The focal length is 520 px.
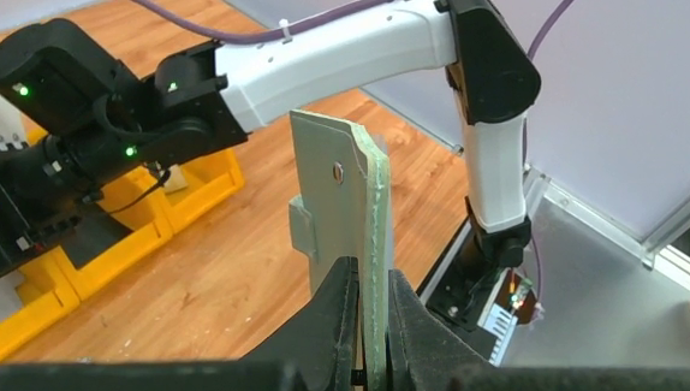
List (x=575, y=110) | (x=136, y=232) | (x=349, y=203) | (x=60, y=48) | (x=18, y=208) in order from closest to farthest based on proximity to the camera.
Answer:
(x=349, y=203), (x=60, y=48), (x=18, y=208), (x=136, y=232), (x=575, y=110)

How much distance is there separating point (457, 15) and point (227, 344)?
1.350ft

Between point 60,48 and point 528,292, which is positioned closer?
point 60,48

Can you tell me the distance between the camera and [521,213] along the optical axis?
58.4 cm

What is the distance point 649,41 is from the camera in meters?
0.724

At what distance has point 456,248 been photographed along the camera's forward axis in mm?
756

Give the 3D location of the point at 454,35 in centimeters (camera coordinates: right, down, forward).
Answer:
(8.0, -11.6, 37.6)

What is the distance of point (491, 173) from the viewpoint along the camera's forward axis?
52.1 centimetres

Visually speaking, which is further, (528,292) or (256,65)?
(528,292)

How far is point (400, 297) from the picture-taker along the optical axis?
111mm

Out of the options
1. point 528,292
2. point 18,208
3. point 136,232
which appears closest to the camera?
point 18,208

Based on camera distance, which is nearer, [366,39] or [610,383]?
[610,383]

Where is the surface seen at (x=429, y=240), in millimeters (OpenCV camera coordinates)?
(125, 65, 755)

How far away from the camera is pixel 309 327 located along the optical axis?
0.309 feet

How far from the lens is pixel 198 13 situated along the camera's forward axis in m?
0.959

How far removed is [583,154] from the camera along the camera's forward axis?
34.38 inches

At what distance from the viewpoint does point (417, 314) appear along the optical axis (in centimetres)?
10.0

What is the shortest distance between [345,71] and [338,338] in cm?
33.0

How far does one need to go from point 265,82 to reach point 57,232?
22.2 centimetres

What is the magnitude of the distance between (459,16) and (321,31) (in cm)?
10.2

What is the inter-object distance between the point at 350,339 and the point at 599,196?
0.926 metres

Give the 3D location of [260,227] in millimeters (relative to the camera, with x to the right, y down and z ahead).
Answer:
(-110, 43, 684)

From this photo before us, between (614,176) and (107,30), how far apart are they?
87.5 cm
